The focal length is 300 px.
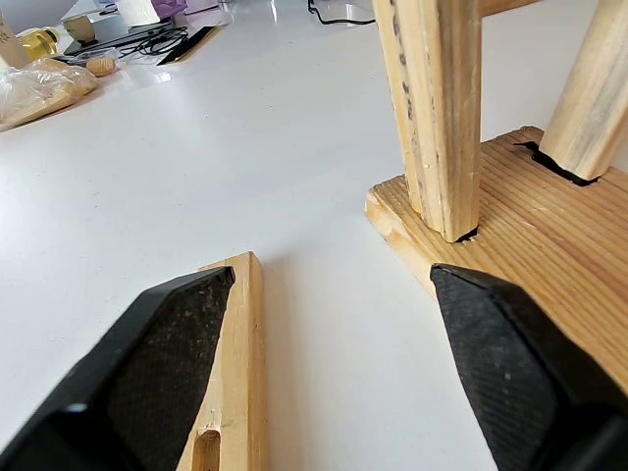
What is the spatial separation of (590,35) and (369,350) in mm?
197

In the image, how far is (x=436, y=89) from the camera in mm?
107

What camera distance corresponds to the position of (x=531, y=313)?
6.2 centimetres

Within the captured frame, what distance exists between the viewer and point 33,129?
42.1 cm

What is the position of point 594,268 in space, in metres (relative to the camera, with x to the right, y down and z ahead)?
(0.133, 0.007, 0.145)

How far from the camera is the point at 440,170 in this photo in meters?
0.132

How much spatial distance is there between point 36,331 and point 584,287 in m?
0.315

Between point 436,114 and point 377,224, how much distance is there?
101 mm

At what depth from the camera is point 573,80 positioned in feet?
0.533

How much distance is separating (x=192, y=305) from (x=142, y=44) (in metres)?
0.792

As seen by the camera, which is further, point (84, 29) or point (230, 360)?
point (84, 29)

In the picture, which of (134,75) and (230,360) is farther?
(134,75)

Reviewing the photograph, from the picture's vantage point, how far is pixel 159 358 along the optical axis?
6.1 centimetres

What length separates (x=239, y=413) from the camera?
0.410 feet

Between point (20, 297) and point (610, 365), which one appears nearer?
point (610, 365)

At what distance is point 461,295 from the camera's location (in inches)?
3.15

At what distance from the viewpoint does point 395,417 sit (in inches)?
5.29

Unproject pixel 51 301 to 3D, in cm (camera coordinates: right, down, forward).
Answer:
(-19.0, 3.4, 20.8)

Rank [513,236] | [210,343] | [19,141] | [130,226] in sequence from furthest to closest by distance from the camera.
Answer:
[19,141] → [130,226] → [513,236] → [210,343]

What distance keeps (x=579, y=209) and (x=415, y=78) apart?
0.133 meters

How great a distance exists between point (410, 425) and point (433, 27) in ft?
0.497

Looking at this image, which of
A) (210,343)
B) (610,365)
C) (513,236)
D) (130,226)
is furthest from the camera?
(130,226)

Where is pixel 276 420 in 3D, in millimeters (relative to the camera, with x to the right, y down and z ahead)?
(-22, 78, 139)
